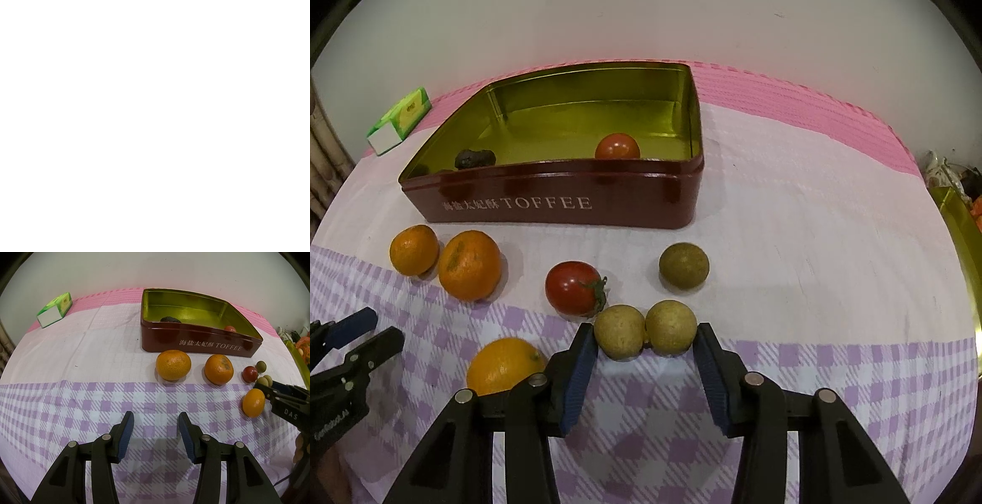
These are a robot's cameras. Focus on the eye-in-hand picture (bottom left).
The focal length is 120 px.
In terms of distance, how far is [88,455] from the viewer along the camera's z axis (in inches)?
2.41

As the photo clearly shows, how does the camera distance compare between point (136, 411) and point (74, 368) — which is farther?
point (74, 368)

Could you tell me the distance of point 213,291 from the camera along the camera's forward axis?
33.4cm

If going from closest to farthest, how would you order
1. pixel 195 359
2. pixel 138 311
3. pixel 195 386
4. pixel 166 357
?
1. pixel 166 357
2. pixel 195 386
3. pixel 195 359
4. pixel 138 311

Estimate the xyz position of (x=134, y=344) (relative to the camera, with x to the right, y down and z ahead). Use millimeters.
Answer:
(-34, -62, 181)

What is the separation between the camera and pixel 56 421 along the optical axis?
11.1cm

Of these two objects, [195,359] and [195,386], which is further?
[195,359]

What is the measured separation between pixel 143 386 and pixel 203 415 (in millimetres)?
81

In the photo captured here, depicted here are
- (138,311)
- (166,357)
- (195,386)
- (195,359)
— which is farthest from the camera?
(138,311)

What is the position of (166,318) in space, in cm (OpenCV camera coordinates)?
(1.9, -10.6, 17.5)

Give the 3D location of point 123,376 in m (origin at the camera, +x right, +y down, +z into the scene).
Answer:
(-0.040, -0.008, 0.150)

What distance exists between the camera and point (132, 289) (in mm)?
329

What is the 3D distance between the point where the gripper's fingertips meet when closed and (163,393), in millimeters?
27

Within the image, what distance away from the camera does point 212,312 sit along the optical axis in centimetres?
26.8

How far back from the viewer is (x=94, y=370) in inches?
6.01

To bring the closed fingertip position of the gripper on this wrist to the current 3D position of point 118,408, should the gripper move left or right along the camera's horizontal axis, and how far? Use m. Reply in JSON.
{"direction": "left", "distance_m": 0.041}

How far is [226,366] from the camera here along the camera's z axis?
13.0cm

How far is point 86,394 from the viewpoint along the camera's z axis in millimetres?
134

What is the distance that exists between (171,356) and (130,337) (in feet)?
0.329

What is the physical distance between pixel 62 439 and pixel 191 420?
0.159 meters

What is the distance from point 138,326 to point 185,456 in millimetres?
220

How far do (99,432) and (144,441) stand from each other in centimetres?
5.2

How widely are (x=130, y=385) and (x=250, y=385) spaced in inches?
7.50

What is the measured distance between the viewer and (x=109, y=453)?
64 millimetres

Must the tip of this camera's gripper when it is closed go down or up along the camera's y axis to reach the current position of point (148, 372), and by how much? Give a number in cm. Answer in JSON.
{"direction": "up", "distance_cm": 4.8}

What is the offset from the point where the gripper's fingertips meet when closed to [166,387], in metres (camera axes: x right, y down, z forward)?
(0.014, -0.029, 0.015)
